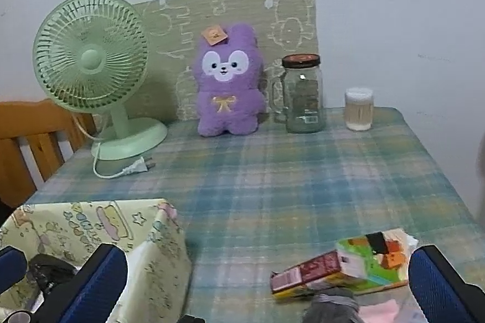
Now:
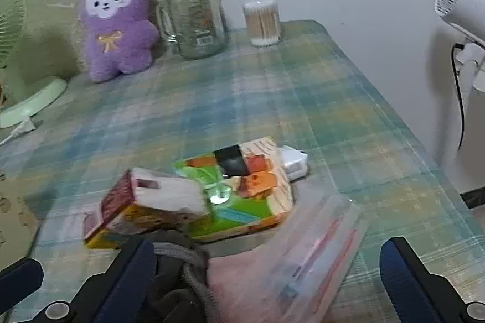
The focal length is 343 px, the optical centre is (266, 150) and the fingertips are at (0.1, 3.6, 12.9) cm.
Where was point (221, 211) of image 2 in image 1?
[370, 276]
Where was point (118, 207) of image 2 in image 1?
[323, 273]
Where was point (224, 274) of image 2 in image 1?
[372, 317]
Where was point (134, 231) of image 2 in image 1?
[322, 287]
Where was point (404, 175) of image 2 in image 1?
[475, 258]
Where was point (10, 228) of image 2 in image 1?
[181, 273]
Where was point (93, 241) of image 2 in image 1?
[283, 293]
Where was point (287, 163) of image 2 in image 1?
[408, 246]
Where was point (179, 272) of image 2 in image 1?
[349, 315]
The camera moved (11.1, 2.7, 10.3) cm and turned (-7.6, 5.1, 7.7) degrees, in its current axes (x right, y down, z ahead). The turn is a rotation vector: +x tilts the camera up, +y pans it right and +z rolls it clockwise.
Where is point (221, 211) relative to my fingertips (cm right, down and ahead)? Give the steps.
In image 1: (370, 276)
Lens distortion: too large to triangulate
Depth by eye ≈ 21.0 cm
Right of the camera = (x − centre x) × depth ÷ focal length = (221 − 266) × 21.0 ÷ 343 = -2.8 cm
Down from the camera = (y − centre y) × depth ÷ focal length = (211 − 150) × 21.0 ÷ 343 = 3.7 cm
Offset = (right, down, depth) − fingertips = (-2.8, 3.7, 21.0) − (0.1, 3.6, 12.9) = (-2.9, 0.1, 8.1) cm
Between the fingers? no
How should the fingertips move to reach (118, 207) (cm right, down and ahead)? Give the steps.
In image 1: (323, 273)
Lens distortion: too large to triangulate
Depth by eye ≈ 16.8 cm
Right of the camera ≈ -7.9 cm
Down from the camera ≈ 3.0 cm
Offset = (right, down, depth) − fingertips = (-7.9, 3.0, 16.8) − (0.1, 3.6, 12.9) = (-8.0, -0.6, 3.9) cm
Between the fingers? no
